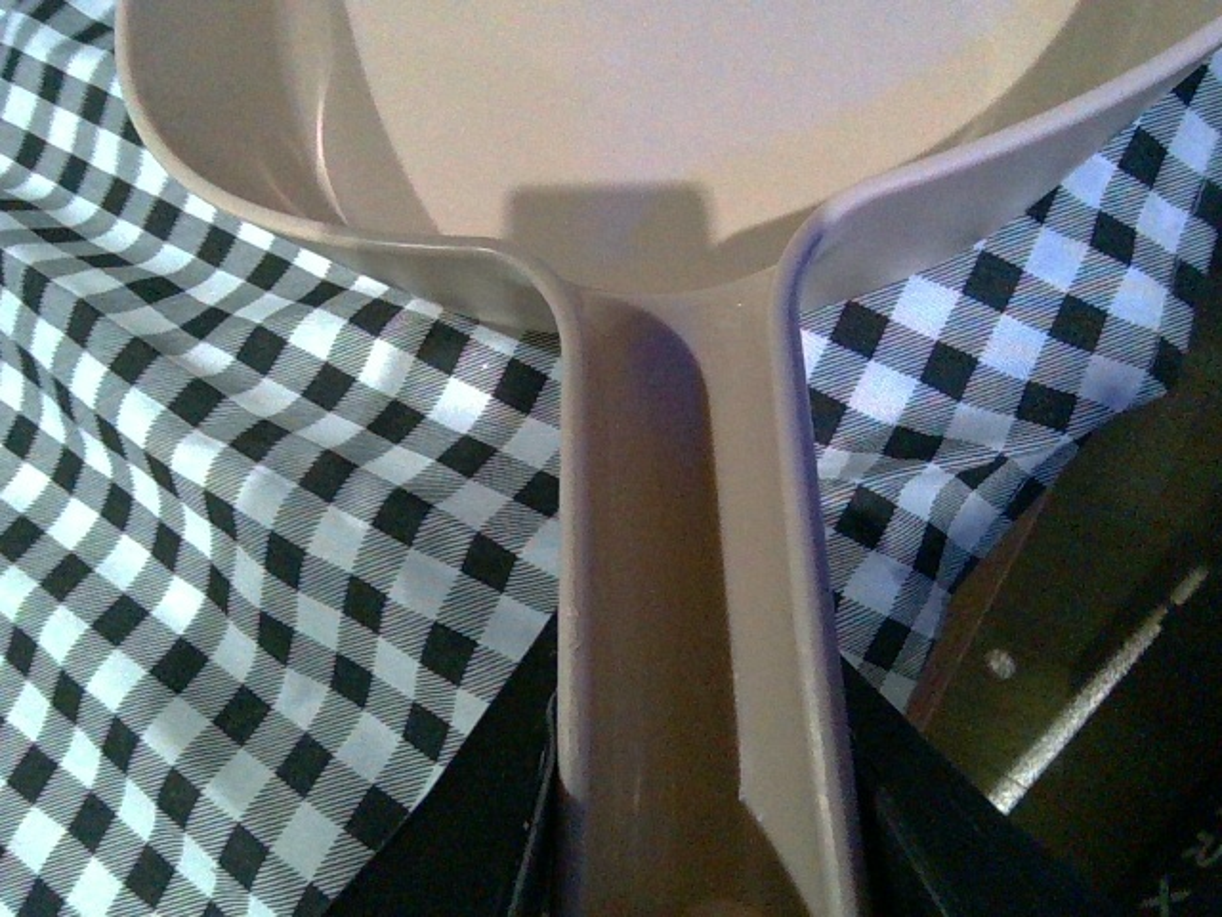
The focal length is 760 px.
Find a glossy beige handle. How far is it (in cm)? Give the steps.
Position in the image: (707, 784)
Opposite edges: (562, 593), (825, 593)
Apparent size = 825 - 562 = 263 px
Physical size ~ 2.7 cm
Distance = focal length * physical size / apparent size = 760 * 2.7 / 263 = 7.8 cm
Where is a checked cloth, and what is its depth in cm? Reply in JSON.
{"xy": [281, 535], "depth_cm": 16.4}
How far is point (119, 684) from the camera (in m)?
0.169
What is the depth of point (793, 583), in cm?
7.6
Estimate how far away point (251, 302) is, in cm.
19.2
